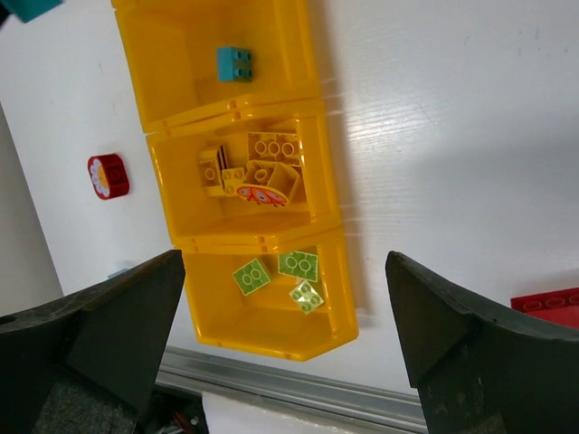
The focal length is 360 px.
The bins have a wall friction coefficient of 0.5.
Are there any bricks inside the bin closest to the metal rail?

Yes, there are a few bricks in it.

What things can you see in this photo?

Bins, toy bricks, a tabletop, a metal rail and dark gripper fingers.

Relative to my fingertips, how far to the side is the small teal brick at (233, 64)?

2.3 in to the left.

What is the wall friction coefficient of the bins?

0.5

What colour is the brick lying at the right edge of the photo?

Red.

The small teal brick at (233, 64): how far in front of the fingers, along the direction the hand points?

9.9 in.

